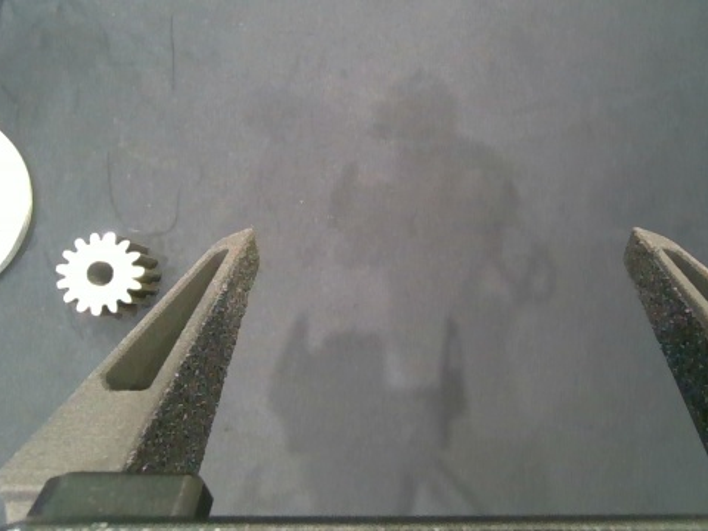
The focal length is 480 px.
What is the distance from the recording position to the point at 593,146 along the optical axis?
1.160ft

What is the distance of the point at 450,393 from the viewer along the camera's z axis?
331mm

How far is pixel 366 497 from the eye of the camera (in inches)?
12.68

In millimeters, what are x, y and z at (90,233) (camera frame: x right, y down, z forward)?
(-176, -21, 339)

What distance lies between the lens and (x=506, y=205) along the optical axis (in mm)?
347

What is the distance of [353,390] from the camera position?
0.330 meters

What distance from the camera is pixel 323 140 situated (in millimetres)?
350

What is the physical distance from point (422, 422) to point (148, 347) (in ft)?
0.885

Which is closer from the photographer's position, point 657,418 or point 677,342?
point 677,342

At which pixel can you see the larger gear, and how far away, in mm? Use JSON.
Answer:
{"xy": [103, 273], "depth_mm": 321}

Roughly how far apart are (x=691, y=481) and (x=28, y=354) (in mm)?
467

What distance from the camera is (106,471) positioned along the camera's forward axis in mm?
67

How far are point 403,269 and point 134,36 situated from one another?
25.4cm

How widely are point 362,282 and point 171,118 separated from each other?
17.7 centimetres

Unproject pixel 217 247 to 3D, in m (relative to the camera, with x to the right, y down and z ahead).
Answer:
(-0.033, -0.004, 0.120)

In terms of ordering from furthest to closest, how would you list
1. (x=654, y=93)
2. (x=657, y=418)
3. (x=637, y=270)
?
(x=654, y=93)
(x=657, y=418)
(x=637, y=270)

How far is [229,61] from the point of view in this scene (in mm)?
355

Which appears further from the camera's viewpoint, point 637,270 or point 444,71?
point 444,71
